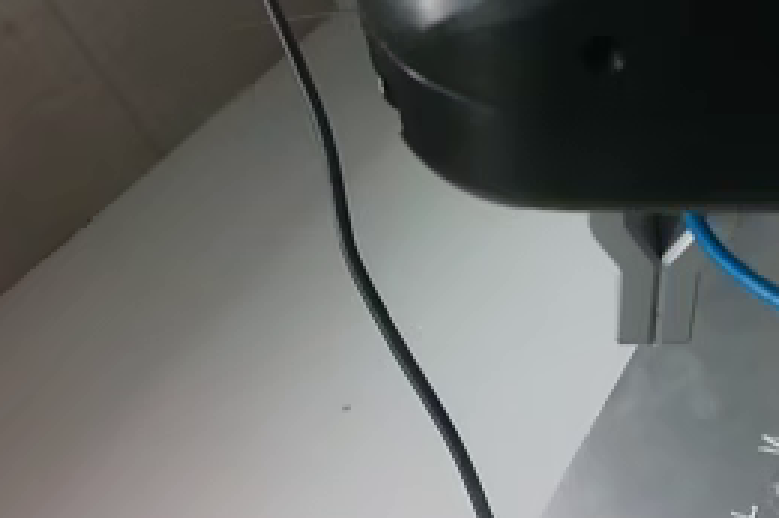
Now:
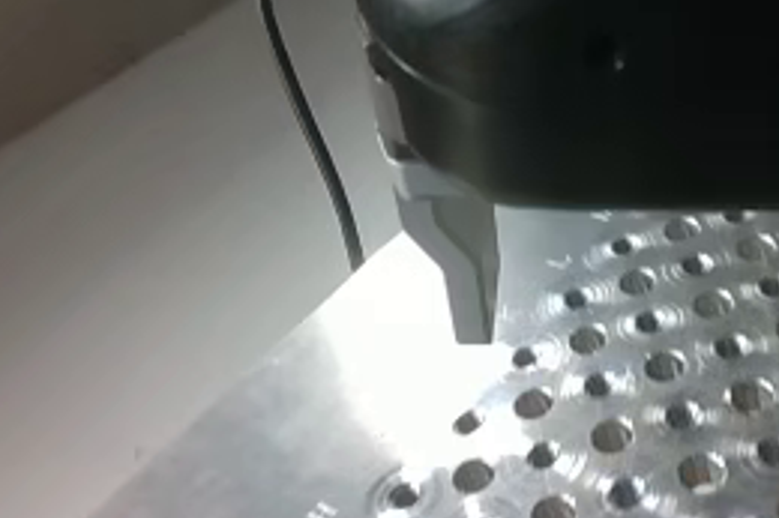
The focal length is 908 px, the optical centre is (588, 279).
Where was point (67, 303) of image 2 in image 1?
[51, 492]
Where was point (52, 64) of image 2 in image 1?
[3, 242]
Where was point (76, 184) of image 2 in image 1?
[43, 362]
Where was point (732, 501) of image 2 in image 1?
out of view
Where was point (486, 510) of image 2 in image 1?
out of view
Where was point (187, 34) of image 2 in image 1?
[137, 191]
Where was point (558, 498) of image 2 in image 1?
out of view
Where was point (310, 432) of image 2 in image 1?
out of view
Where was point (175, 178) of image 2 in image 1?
[146, 342]
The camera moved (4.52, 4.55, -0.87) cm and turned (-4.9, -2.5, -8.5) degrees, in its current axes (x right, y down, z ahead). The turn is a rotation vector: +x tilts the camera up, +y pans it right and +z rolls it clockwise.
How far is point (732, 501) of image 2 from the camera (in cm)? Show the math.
In image 1: out of view, so can't triangulate
Depth by eye ≈ 16.1 cm
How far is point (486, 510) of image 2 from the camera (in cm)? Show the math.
In image 1: out of view, so can't triangulate
Depth by eye ≈ 17.1 cm
